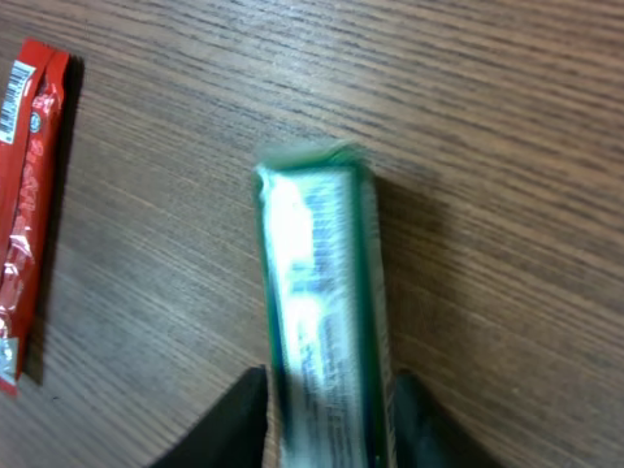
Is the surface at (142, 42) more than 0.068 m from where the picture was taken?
Yes.
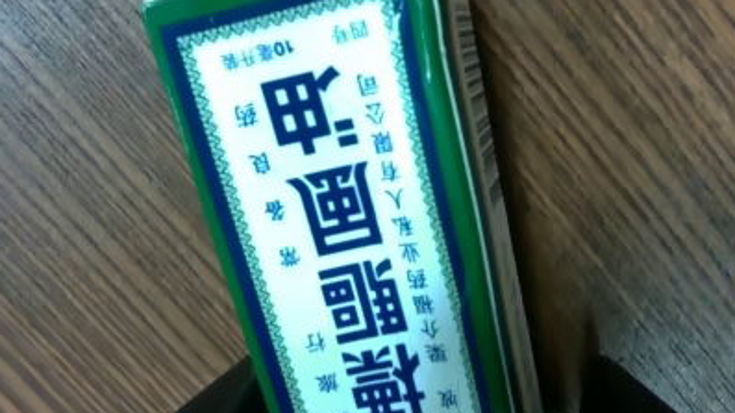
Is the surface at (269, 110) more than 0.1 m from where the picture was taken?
No.
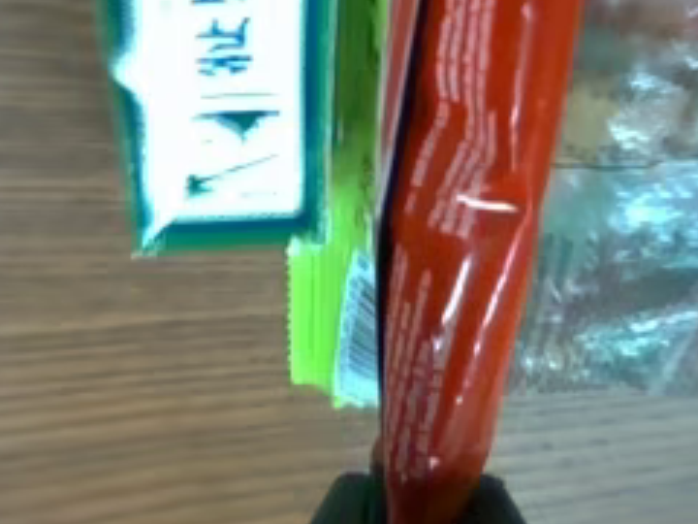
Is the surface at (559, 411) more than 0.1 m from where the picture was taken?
Yes.
